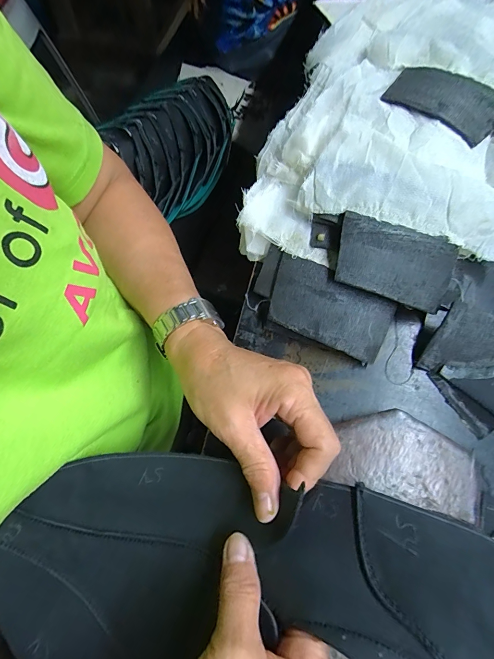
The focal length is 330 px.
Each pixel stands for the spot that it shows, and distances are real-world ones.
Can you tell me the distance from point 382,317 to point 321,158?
162 mm

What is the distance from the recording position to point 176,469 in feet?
0.748

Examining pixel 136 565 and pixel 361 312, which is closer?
pixel 136 565

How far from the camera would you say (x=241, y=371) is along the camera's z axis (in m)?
0.207

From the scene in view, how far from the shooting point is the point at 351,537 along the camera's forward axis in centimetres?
18.7

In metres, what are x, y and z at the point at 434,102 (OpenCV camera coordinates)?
(0.180, -0.218, 0.332)

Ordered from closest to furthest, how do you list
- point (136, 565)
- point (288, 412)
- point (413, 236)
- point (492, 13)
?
1. point (288, 412)
2. point (136, 565)
3. point (413, 236)
4. point (492, 13)

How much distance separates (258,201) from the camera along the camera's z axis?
332 millimetres

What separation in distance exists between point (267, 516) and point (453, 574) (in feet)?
0.308

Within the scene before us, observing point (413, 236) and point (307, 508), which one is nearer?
point (307, 508)

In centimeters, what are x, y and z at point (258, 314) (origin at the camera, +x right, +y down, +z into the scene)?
(1.0, -1.4, 32.1)

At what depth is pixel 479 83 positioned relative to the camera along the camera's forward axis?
1.106 ft

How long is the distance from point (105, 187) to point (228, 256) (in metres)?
0.556

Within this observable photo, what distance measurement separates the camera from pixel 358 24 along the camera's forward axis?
451 mm

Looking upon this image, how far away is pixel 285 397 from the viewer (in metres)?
0.195

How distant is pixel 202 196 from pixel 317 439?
56.0 centimetres

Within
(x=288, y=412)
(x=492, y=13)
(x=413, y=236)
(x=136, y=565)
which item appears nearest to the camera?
(x=288, y=412)

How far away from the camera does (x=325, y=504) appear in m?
0.202

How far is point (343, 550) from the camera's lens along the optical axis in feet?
0.605

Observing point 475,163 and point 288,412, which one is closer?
point 288,412

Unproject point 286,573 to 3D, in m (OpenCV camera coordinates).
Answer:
(0.022, 0.139, 0.187)

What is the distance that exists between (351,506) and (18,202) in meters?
0.252

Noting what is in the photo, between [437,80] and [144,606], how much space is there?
51.8 cm
